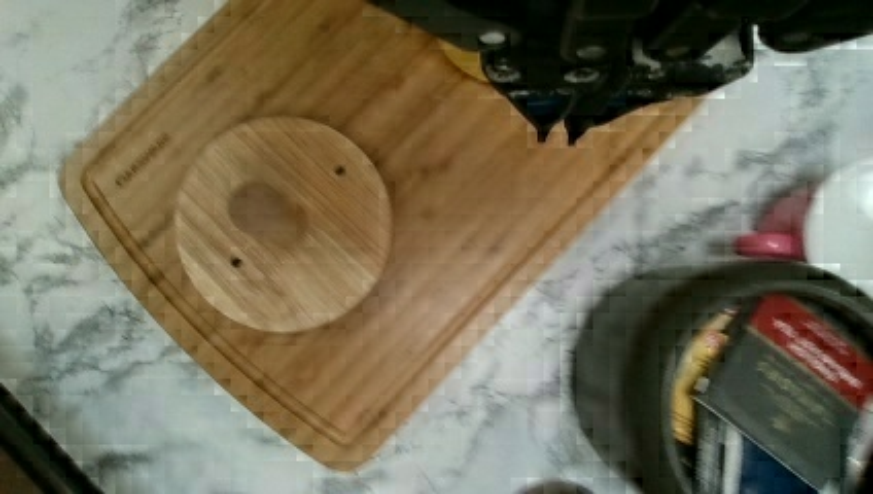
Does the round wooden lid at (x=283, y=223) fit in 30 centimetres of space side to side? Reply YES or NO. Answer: YES
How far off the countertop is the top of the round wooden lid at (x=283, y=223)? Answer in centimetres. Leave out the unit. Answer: 11.2
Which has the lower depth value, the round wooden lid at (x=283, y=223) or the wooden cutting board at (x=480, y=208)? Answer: round wooden lid
